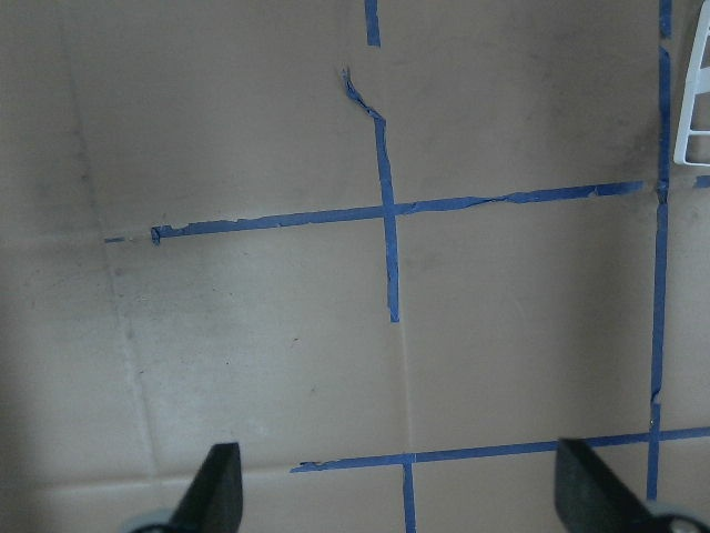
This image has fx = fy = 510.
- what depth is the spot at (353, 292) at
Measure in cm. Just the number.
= 46.0
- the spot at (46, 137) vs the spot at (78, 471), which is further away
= spot at (78, 471)
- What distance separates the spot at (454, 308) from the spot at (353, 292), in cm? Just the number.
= 9.2
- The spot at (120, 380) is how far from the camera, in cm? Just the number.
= 47.6
